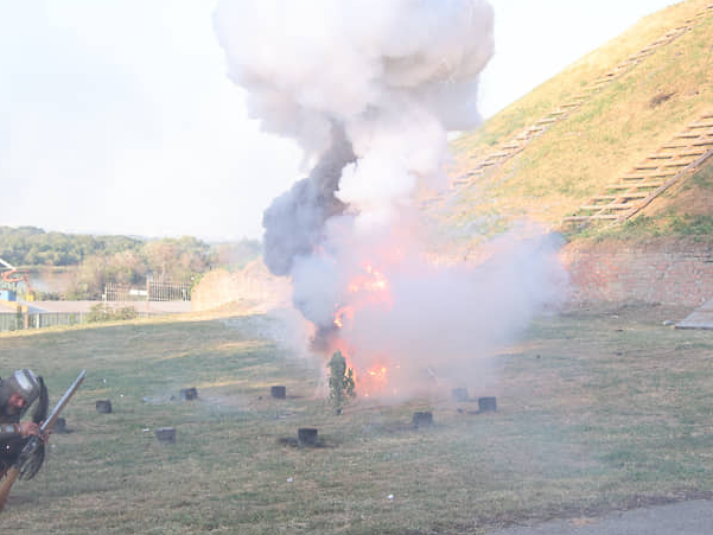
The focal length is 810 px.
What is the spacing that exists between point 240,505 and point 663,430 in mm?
6940

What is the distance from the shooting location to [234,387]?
2077 cm

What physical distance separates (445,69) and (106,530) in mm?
13142

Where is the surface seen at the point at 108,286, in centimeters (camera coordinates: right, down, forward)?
(-2286, 175, 7393)

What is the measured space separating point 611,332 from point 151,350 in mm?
16552

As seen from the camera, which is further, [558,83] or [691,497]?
[558,83]

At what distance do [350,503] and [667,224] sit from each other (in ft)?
85.7

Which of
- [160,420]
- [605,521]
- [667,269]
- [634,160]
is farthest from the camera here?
[634,160]

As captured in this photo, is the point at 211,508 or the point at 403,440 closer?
the point at 211,508

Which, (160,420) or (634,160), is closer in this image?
(160,420)

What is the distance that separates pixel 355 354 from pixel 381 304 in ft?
4.55

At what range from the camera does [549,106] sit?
174ft

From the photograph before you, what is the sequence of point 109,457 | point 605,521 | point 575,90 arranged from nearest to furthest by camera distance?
1. point 605,521
2. point 109,457
3. point 575,90

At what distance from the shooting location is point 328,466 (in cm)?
1127

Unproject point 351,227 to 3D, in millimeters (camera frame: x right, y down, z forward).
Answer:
(-115, -947, 19013)

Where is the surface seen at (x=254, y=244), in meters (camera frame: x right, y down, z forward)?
(-4.01, -0.89, 31.67)

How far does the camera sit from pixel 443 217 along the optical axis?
3521cm

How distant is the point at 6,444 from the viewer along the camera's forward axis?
913 cm

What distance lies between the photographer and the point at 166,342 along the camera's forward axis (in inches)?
1285

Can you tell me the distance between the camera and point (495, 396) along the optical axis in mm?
16659

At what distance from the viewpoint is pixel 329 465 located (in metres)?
11.4

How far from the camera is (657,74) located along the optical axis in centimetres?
4762

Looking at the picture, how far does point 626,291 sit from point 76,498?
2479 cm
